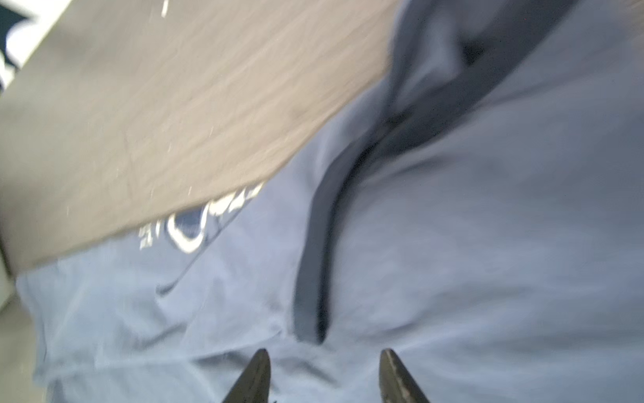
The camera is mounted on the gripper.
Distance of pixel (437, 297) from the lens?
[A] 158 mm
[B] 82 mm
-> [A]
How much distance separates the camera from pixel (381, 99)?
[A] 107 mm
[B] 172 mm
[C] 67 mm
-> [B]
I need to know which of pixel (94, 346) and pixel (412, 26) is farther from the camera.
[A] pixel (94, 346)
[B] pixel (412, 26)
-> [A]
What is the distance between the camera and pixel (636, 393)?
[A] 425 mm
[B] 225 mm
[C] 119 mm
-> [C]
